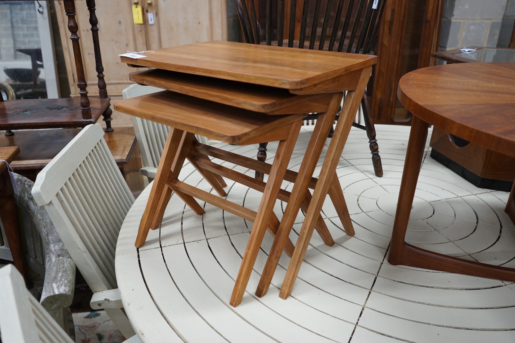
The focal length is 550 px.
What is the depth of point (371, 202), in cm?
154.8
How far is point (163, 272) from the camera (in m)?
1.217
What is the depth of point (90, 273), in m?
1.205
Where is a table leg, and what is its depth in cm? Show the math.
Pixel: (324, 180)
Edges: (283, 297), (367, 67)
Size in pixels = √((367 - 283)² + (297 - 67)²) = 245 px
True size ≈ 51.1 cm
Distance = focal length · true size / size in pixels = 550 · 51.1 / 245 = 114.7 cm
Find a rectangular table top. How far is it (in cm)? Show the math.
Pixel: (255, 63)
Edges: (121, 57), (374, 63)
Size in pixels = √((374 - 121)² + (63 - 57)²) = 253 px
True size ≈ 52.1 cm
Distance = focal length · true size / size in pixels = 550 · 52.1 / 253 = 113.3 cm
